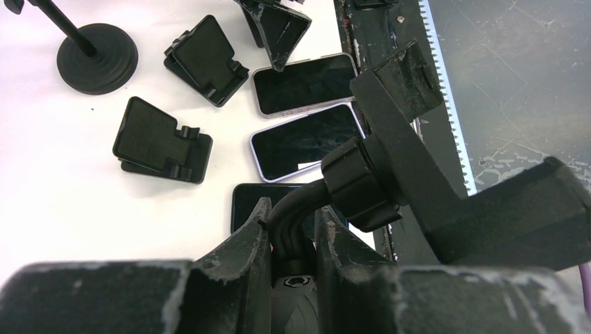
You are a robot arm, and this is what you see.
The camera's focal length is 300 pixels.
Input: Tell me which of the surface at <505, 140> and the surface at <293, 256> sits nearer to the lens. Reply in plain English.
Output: The surface at <293, 256> is closer.
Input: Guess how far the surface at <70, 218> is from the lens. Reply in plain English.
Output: 15.7 inches, roughly.
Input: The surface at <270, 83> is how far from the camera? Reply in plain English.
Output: Approximately 17.1 inches.
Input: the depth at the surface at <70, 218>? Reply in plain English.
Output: It's about 15.7 inches away.
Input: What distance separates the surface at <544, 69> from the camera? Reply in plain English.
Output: Maybe 17.5 inches.
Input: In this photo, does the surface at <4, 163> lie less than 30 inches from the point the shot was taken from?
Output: Yes.
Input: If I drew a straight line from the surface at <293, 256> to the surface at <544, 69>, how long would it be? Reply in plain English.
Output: About 20.7 inches.
